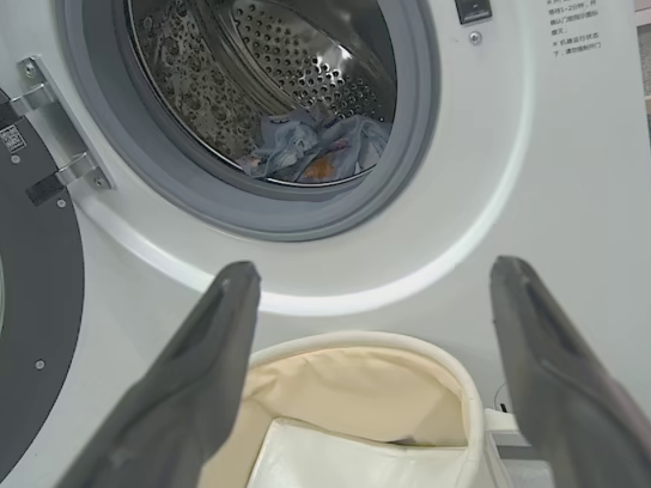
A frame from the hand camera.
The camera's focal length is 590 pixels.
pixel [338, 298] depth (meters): 0.592
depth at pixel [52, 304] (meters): 0.566
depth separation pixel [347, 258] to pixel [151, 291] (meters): 0.107
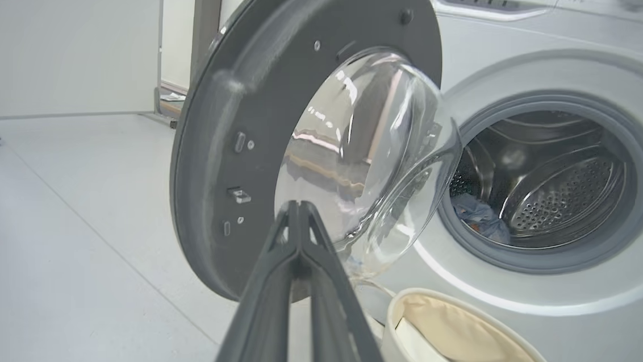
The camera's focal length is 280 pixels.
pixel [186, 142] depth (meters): 0.213
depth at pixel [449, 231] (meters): 0.608
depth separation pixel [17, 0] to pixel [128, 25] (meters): 0.422
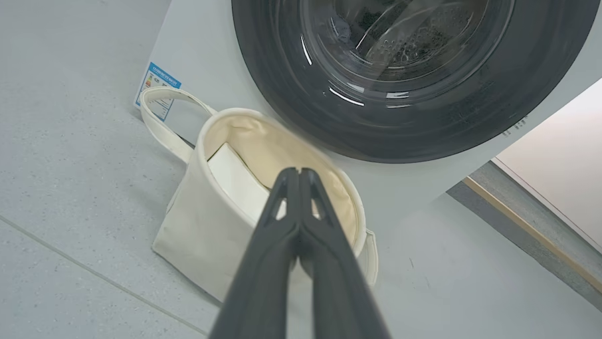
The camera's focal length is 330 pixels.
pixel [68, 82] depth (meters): 0.669
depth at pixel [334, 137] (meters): 0.561
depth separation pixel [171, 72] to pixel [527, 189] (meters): 0.965
